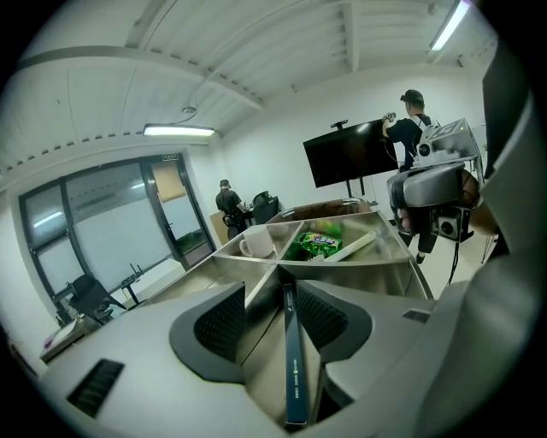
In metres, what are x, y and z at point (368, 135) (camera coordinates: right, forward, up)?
(1.514, 1.528, 1.281)

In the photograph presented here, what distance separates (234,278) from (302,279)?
203mm

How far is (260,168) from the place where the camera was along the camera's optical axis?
9.459ft

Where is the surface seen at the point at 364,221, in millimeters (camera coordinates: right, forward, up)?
(265, 323, -13)

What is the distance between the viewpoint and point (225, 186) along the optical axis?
2.364m

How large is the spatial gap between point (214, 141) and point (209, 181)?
1117 mm

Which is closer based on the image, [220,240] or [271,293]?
[271,293]

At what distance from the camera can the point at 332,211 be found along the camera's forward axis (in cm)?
62.0

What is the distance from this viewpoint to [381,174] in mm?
1861

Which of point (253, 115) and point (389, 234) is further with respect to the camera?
point (253, 115)

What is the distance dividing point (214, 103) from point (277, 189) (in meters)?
2.182

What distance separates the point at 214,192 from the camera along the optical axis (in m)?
2.924

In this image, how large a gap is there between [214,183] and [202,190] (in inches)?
15.97

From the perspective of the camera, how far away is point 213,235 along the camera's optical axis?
2.902 m

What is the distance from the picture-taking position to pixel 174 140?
7.063ft

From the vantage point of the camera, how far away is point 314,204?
2.247 feet

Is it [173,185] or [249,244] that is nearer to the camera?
[249,244]
